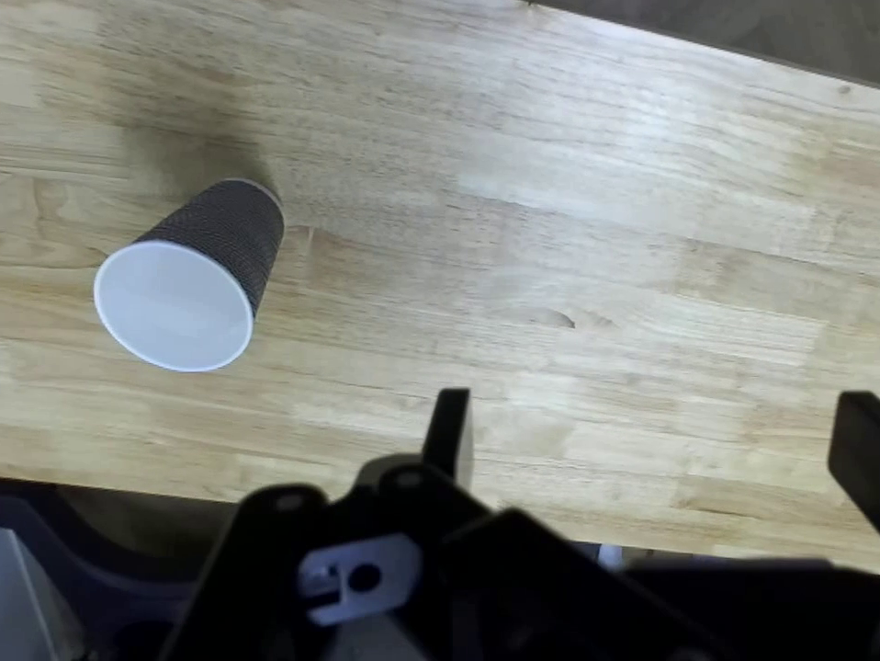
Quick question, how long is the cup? around 5.3 inches
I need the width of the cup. around 3.4 inches
